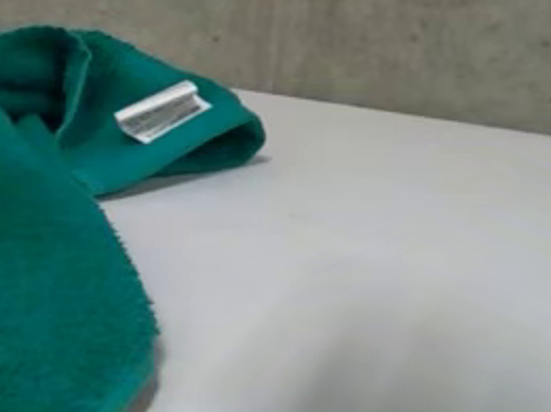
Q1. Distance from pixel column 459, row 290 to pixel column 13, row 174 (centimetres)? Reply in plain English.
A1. The Euclidean distance from pixel column 13, row 174 to pixel column 459, row 290 measures 18.6 cm.

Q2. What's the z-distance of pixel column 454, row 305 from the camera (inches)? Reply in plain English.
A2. The z-distance from the camera to pixel column 454, row 305 is 13.0 in.

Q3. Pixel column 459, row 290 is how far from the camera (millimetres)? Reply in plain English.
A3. The camera is separated from pixel column 459, row 290 by 345 mm.

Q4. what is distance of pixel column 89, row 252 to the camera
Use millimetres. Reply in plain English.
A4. Seen from the camera, pixel column 89, row 252 lies at a depth of 298 mm.

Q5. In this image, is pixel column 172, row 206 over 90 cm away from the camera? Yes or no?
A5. no

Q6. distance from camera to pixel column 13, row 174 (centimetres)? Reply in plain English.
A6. The range from the camera to pixel column 13, row 174 is 33.4 cm.

